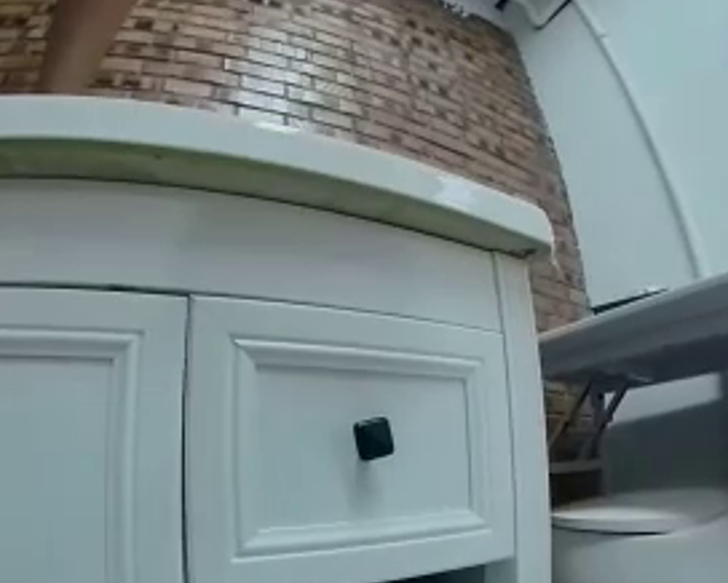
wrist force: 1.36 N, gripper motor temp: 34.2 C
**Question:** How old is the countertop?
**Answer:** Can't tell from a photo.

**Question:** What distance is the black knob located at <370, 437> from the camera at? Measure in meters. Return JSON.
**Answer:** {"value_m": 0.275}

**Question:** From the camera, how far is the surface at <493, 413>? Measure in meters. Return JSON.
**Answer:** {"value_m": 0.346}

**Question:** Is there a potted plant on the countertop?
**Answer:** No, I don't see a potted plant there.

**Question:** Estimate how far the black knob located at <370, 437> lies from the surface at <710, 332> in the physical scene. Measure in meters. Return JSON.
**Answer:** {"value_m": 0.569}

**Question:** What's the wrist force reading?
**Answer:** 1.36 N

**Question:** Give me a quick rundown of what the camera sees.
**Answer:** The view looks up at a white cabinet with paneled fronts, a dark knob and a white countertop. Behind it is a wall of brown brick-pattern tiles. On the right there's a grey-white surface on a bracket, with a rounded white object below it.

